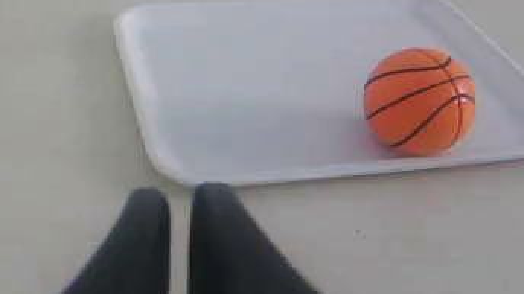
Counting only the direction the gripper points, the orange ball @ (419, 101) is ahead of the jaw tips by 27.4 cm.
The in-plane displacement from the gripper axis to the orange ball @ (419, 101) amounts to 12.8 cm to the right and 8.4 cm down.
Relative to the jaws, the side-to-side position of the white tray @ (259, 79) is 5.0 cm to the right.
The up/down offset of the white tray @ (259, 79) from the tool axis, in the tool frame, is 10.2 cm down.
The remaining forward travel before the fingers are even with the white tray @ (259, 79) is 35.4 cm.
